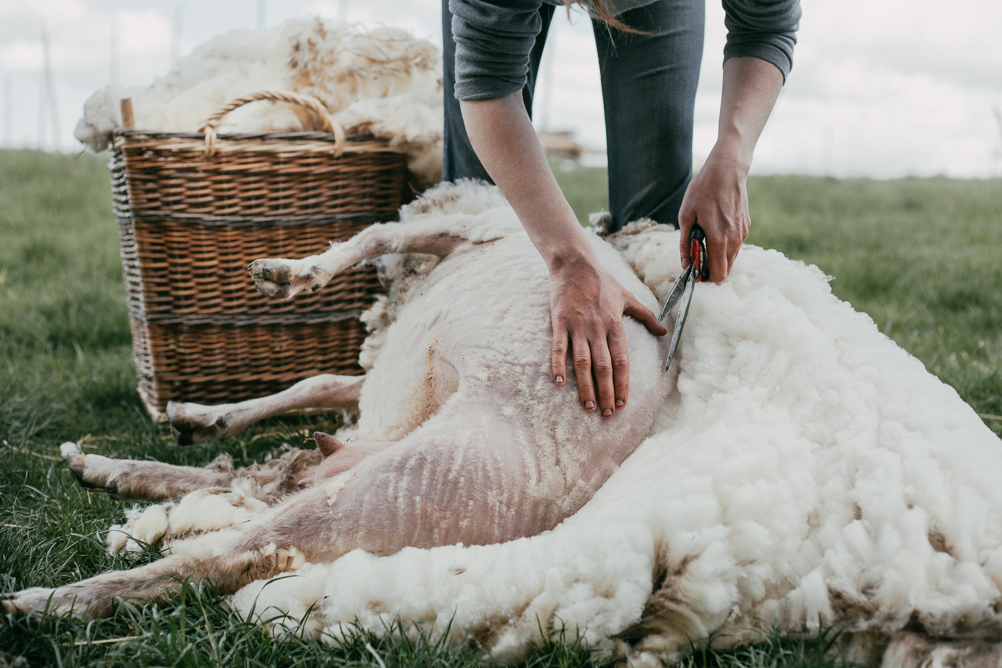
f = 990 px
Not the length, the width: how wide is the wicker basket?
about 0.45 m
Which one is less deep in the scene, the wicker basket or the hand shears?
the hand shears
